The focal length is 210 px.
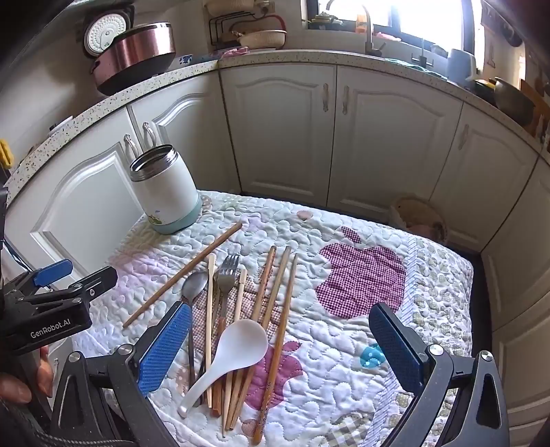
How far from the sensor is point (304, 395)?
0.574ft

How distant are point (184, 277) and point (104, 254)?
0.370m

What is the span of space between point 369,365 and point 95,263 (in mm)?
624

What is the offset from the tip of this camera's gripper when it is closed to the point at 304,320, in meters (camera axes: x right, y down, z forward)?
(0.031, 0.052, 0.102)

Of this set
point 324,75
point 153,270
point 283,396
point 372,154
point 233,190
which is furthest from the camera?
point 233,190

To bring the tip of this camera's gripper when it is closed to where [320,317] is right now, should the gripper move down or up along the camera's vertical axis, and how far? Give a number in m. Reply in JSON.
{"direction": "down", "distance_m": 0.048}

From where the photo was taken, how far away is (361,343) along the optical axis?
0.668 ft

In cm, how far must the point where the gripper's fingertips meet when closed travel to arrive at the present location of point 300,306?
12.2

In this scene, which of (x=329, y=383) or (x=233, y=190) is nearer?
(x=329, y=383)

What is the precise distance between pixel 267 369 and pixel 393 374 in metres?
0.140

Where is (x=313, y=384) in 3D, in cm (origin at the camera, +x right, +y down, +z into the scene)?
(3.8, 14.5, 18.1)

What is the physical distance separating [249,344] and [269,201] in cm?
23.5

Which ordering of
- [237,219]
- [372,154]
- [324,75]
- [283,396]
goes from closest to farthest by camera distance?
[283,396] < [237,219] < [324,75] < [372,154]

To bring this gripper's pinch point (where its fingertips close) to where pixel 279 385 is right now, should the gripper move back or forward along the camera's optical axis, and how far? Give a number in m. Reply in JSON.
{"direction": "forward", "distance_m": 0.055}

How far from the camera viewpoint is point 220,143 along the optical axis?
82.1 centimetres

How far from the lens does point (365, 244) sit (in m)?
0.286

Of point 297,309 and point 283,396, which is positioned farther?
point 297,309

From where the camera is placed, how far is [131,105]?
36.8cm

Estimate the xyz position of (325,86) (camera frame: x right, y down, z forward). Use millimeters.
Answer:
(164, -537, 562)

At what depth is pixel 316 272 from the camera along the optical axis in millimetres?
270

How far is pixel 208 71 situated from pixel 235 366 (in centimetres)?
87.1

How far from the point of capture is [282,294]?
0.253m

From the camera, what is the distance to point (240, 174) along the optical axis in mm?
1034

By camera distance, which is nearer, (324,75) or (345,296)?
(345,296)

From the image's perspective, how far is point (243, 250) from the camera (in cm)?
29.8

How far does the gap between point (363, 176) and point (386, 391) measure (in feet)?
2.629

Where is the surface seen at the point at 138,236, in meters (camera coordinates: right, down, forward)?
(-0.259, -0.014, 0.335)
